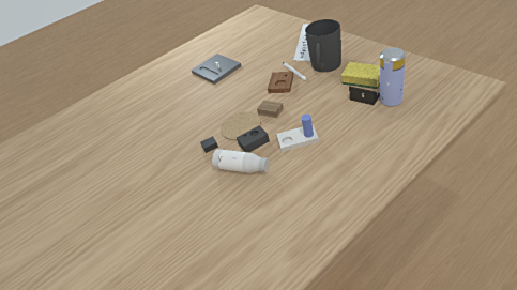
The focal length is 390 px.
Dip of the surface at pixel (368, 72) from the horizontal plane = 1 deg
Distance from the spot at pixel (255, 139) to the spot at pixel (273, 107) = 12.2 cm
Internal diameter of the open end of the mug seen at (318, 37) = 9.1 cm
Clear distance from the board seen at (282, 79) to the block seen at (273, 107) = 5.3 cm
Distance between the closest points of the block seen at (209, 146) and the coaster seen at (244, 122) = 2.4 cm
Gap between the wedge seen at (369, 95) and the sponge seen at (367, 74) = 0.9 cm
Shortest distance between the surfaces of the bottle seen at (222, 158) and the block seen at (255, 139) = 2.1 cm
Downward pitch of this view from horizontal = 43 deg
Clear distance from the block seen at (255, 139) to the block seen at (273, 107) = 5.8 cm
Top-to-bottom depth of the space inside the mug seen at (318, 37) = 11.2 cm
